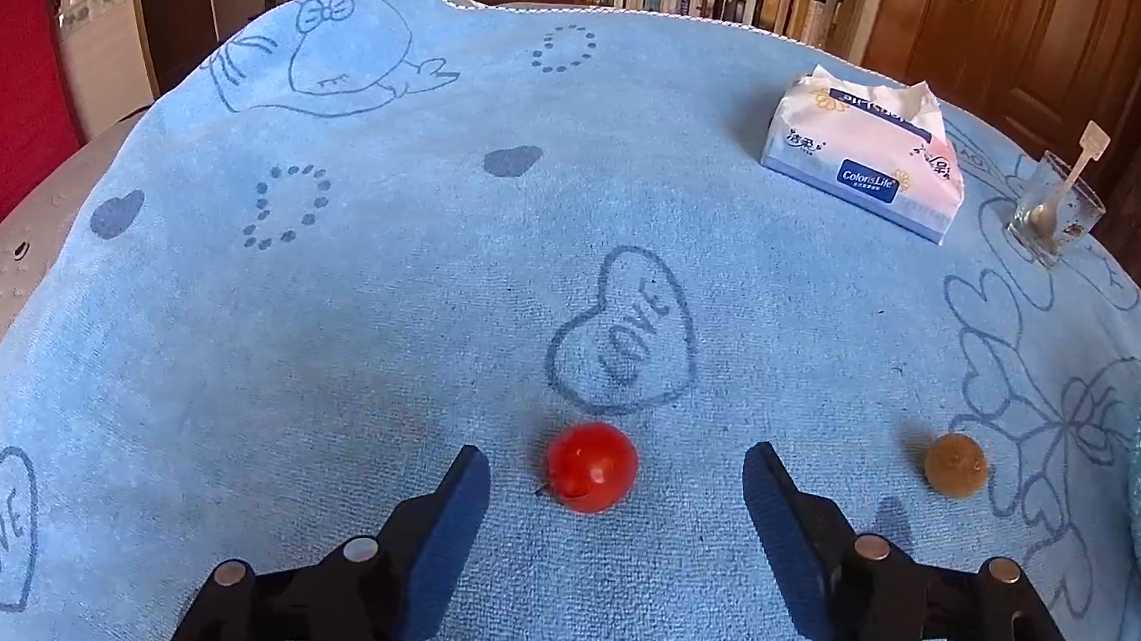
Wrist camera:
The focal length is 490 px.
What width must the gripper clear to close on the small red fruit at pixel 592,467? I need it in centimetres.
about 2.7 centimetres

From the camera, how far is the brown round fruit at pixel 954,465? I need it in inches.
about 5.7 inches

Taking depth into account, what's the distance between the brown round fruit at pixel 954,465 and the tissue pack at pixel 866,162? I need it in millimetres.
about 177 millimetres

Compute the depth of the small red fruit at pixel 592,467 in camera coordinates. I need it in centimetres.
about 13.1 centimetres

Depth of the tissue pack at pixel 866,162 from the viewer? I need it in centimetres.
about 24.2 centimetres

